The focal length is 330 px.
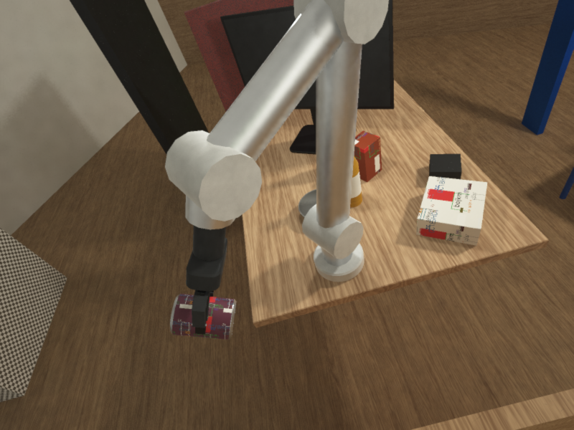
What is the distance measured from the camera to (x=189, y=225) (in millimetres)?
2310

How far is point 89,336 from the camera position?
1882 mm

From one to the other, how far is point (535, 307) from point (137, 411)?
5.997 feet

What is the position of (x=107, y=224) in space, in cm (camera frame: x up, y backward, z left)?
(-7.4, -254.5, 137.6)

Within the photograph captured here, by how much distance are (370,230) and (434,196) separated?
18.3cm

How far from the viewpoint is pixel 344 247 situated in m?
0.740

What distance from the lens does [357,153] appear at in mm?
981

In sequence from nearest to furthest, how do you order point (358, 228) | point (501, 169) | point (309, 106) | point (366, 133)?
point (358, 228) → point (366, 133) → point (309, 106) → point (501, 169)

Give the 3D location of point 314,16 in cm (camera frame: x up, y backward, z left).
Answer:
(27.6, -46.1, -3.8)

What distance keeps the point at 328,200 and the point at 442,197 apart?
1.151 feet

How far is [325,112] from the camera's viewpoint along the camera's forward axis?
57.4 centimetres

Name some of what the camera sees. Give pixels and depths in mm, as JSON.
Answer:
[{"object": "can", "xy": [215, 320], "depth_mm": 592}, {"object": "box", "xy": [452, 210], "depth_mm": 811}]

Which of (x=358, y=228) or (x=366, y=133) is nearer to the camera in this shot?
(x=358, y=228)

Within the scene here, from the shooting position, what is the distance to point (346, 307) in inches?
63.87

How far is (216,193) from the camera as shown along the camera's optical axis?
0.426 metres

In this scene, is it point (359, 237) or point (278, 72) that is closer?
point (278, 72)

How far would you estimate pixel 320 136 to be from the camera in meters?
0.609

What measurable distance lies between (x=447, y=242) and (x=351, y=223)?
28.7cm
